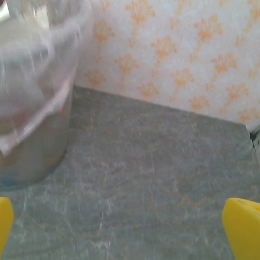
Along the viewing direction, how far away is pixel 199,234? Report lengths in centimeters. Somewhere near 39.6 centimeters.
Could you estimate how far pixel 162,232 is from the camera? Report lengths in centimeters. 38.2 centimeters, roughly.
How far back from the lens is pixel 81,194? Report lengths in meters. Pixel 81,194 sits about 0.390 meters away.
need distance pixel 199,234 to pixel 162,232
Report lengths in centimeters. I get 7.1 centimeters.
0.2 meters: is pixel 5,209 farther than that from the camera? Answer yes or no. no
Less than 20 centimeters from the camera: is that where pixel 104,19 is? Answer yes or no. no
